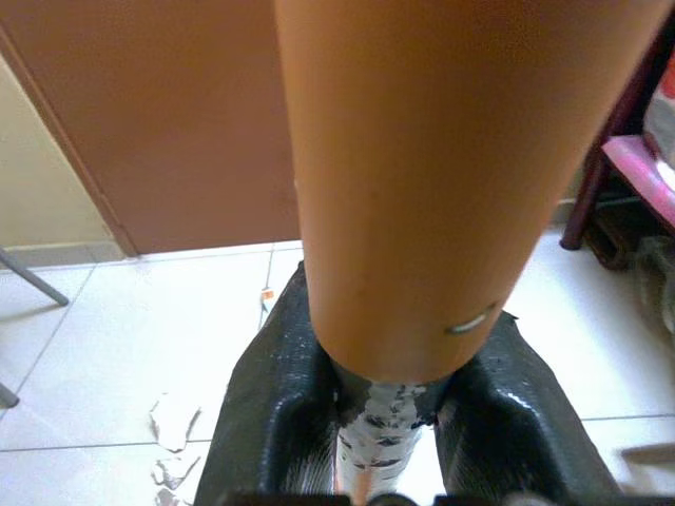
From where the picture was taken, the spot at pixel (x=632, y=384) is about eighty-six centimetres away.
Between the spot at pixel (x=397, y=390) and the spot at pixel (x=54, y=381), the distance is one hundred twenty centimetres.
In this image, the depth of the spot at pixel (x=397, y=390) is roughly six centimetres.
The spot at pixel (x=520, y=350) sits seven centimetres from the camera.
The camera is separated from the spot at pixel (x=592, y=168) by one hundred centimetres.
